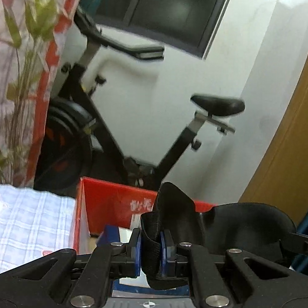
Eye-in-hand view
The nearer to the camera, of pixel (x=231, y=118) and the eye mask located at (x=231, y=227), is the eye mask located at (x=231, y=227).
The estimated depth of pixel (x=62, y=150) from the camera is 103.5 centimeters.
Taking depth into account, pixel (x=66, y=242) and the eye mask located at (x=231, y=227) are 29.6 centimeters apart.
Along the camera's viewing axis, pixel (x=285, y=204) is 76.3 centimeters out.
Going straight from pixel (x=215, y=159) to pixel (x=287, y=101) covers 62.2 centimeters.
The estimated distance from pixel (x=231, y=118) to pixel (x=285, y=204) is 64.4 centimeters.
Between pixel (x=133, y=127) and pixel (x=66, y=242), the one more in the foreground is pixel (x=66, y=242).
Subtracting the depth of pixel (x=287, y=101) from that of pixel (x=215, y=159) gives 55.0 centimeters.
